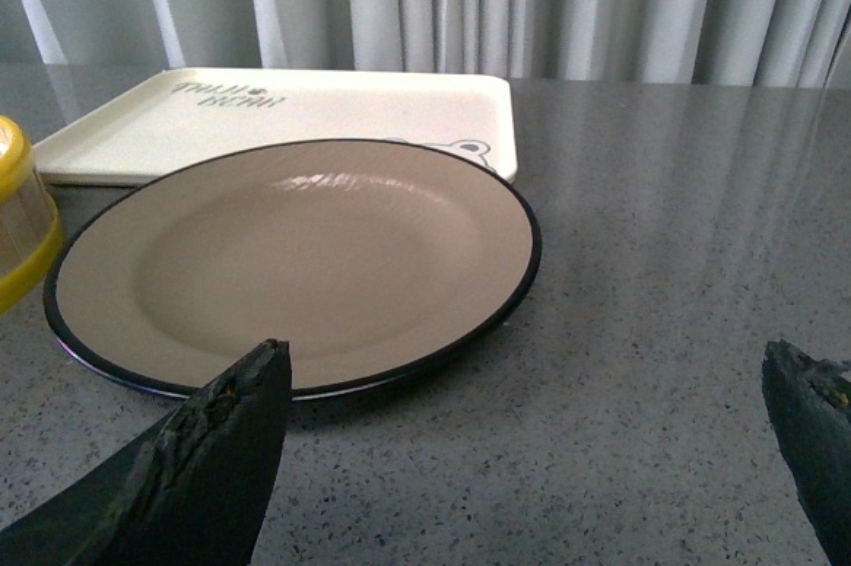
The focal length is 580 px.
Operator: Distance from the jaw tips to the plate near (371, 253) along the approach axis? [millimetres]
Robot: Around 202 mm
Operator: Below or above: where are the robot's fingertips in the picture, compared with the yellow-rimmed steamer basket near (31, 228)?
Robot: Below
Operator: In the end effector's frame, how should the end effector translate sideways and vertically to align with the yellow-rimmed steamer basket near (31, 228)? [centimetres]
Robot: 25.5 cm left and 9.3 cm down
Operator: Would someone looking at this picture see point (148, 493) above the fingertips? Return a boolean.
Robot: False
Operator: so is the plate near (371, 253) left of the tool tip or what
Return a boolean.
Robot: True
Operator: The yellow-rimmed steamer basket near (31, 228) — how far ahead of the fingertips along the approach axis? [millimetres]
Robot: Around 205 mm
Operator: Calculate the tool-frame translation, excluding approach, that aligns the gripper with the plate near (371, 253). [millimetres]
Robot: 63 mm left and 108 mm down
